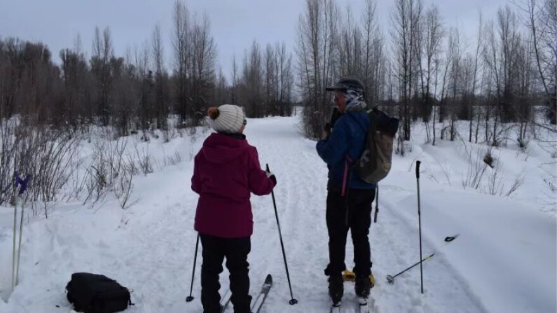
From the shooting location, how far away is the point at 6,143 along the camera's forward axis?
6133 millimetres

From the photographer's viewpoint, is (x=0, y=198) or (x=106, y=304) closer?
(x=106, y=304)

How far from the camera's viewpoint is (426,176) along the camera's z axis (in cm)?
1132

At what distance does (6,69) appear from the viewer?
682cm

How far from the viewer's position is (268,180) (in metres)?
3.12

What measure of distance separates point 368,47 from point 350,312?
925 inches

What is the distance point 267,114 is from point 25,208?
4777 centimetres

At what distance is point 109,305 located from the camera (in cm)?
340

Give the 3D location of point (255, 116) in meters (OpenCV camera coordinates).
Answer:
(-3.08, -5.32, 50.75)

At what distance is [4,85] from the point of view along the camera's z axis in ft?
21.2

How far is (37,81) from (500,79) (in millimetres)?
28854

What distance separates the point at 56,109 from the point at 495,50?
1082 inches

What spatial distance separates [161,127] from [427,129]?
1899 centimetres

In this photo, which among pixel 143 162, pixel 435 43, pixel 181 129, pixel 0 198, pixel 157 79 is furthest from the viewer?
pixel 157 79

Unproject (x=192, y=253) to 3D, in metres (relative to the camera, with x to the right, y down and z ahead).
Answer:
(-1.16, 1.30, 5.09)

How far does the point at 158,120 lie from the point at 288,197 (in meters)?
23.7

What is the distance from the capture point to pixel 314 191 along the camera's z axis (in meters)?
8.84

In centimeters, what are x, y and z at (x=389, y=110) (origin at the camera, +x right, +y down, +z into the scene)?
(692, -284, 2369)

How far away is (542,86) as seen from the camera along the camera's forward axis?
926cm

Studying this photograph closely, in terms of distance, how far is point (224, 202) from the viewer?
117 inches

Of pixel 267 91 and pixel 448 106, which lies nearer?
pixel 448 106

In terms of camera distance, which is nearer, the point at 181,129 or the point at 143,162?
the point at 143,162

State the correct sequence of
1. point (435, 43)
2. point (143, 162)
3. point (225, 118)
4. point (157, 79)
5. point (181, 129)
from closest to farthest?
point (225, 118) < point (143, 162) < point (435, 43) < point (181, 129) < point (157, 79)
